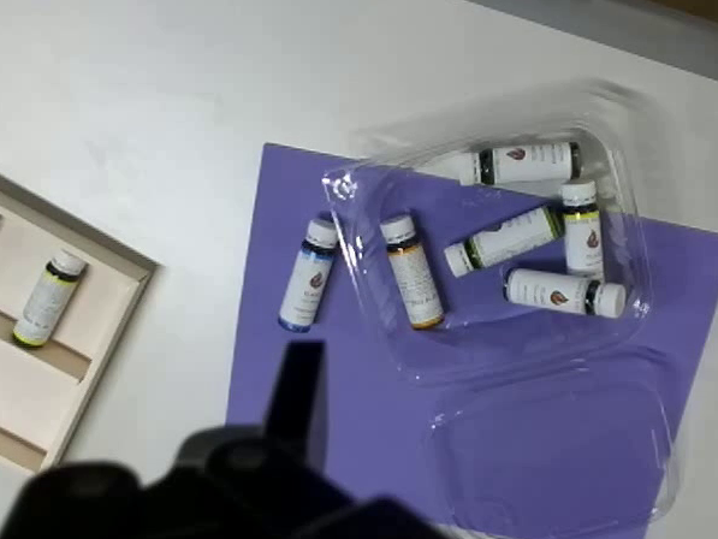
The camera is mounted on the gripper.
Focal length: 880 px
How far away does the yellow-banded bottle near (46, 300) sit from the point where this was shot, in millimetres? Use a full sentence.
From the lens, the yellow-banded bottle near (46, 300) is about 627 mm away.

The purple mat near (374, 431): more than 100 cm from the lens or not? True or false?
False

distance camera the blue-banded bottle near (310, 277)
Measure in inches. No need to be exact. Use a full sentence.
The estimated depth of the blue-banded bottle near (310, 277) from the camera is 24 in.

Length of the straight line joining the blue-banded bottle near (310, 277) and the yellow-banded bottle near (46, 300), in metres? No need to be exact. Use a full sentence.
Measured in 3D, the distance from the blue-banded bottle near (310, 277) to the yellow-banded bottle near (46, 300) is 0.19 m.

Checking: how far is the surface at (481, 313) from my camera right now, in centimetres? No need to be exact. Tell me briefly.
The surface at (481, 313) sits 61 cm from the camera.

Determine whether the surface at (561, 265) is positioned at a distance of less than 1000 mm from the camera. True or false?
True

